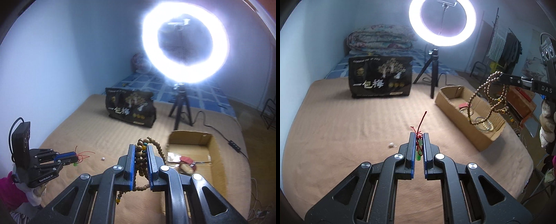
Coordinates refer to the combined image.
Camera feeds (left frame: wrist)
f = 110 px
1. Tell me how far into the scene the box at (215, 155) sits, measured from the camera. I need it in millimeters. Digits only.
266
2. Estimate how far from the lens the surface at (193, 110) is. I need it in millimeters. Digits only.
522
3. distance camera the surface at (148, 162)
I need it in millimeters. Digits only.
87
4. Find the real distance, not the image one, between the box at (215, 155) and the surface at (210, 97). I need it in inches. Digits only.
22.2
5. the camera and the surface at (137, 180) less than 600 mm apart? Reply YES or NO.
YES
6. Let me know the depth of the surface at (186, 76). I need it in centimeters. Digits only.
29.5
